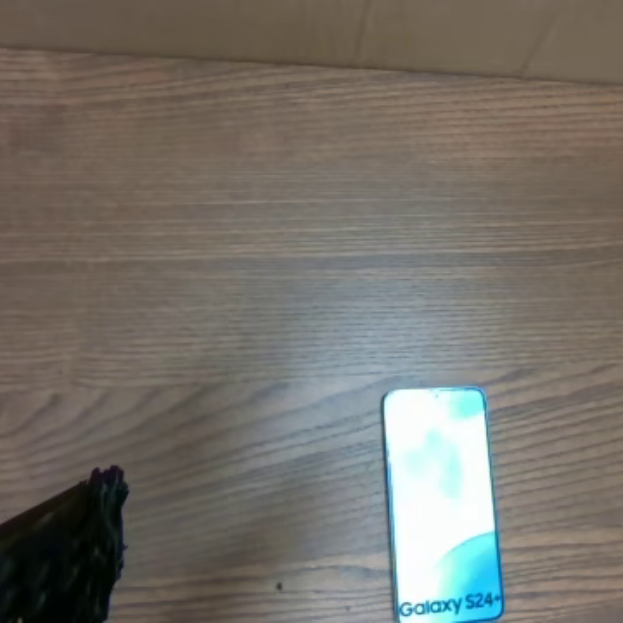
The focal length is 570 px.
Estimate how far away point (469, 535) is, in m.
0.385
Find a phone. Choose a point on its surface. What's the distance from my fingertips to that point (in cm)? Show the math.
Where the fingertips would meet: pixel (390, 511), depth ≈ 9.5 cm
Phone: pixel (447, 559), depth ≈ 37.9 cm
Forward = object depth − fingertip depth = 37.9 − 9.5 = 28.4 cm
Right of the fingertips ≈ 3.5 cm
Down from the fingertips ≈ 13.3 cm
Distance = √(forward² + right² + down²) = √(28.4² + 3.5² + 13.3²) = 31.6 cm
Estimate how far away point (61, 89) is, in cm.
40.8
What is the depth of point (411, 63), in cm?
46.1
